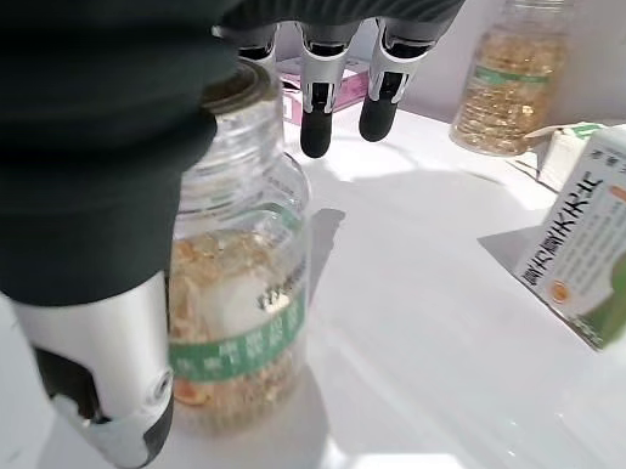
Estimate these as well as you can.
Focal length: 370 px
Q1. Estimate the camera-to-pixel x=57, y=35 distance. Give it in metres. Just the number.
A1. 0.036

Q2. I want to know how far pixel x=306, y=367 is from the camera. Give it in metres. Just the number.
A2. 0.139

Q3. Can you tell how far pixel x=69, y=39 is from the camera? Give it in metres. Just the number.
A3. 0.037

